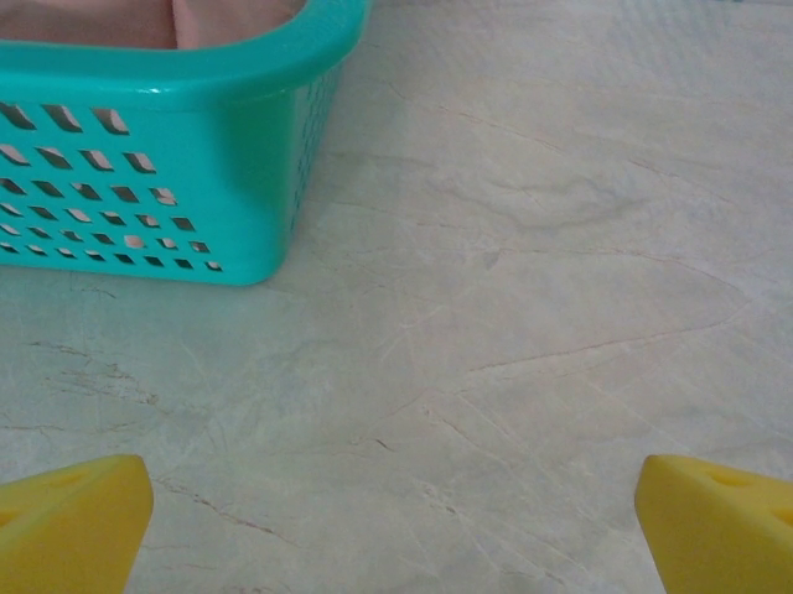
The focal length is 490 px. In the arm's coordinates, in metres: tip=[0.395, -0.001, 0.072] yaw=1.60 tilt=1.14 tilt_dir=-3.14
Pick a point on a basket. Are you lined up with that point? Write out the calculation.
Basket: at (153, 163)
Where the gripper would land if lowered vertically: (383, 547)
Gap right in the picture ≈ -0.057 m
Gap up in the picture ≈ 0.065 m
Picture right, in the arm's axes = (cos(yaw), sin(yaw)) = (cos(1.60), sin(1.60)) = (-0.029, 1.000)
Picture up, in the arm's axes = (-sin(yaw), cos(yaw)) = (-1.000, -0.029)
Move = gap right × picture right + gap up × picture up = -0.057 × (-0.029, 1.000) + 0.065 × (-1.000, -0.029) = (-0.063, -0.059) m
New position = tip + move = (0.395, -0.001) + (-0.063, -0.059) = (0.332, -0.060) m
Length of the move = √((-0.063)² + (-0.059)²) = 0.086 m
Lined up (within 0.02 m)? 0.086 ≥ 0.02, so no
